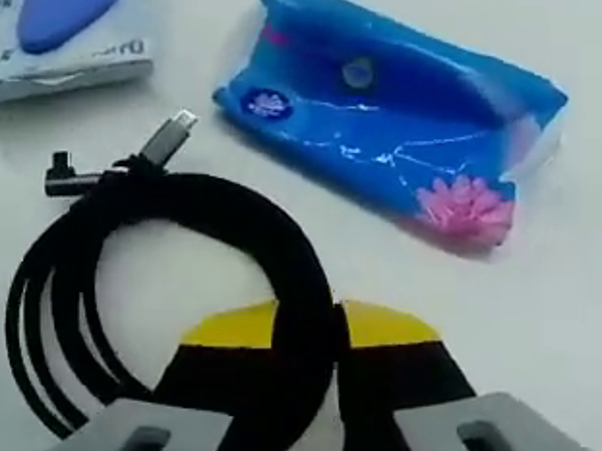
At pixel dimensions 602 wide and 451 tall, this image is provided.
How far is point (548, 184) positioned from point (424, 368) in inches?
5.00

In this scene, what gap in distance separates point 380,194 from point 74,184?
11.7cm

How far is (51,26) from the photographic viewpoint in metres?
0.181

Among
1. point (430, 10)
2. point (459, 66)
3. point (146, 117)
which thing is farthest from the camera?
point (430, 10)

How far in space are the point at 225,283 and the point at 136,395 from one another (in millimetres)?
51

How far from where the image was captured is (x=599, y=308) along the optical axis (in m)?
0.138

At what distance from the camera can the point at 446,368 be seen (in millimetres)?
83

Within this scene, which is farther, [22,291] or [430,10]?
[430,10]

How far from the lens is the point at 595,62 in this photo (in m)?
0.208

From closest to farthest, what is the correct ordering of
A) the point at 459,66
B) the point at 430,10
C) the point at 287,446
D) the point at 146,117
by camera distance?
the point at 287,446
the point at 459,66
the point at 146,117
the point at 430,10

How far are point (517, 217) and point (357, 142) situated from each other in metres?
0.077

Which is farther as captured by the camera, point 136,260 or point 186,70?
point 186,70

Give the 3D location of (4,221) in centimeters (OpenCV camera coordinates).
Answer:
(-12.6, 0.6, 14.2)

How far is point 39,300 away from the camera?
126 millimetres

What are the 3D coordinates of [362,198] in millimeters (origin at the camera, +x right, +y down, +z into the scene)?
(24, -10, 158)

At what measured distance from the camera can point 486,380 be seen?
0.128m

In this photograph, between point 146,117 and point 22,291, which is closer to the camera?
point 22,291

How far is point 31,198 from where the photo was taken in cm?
14.8

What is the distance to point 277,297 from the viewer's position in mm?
138

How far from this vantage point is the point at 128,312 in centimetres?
13.3

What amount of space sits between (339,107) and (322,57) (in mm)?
22

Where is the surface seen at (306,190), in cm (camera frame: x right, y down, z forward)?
(0.2, -1.4, 15.9)

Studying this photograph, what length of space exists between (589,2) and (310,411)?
363 millimetres
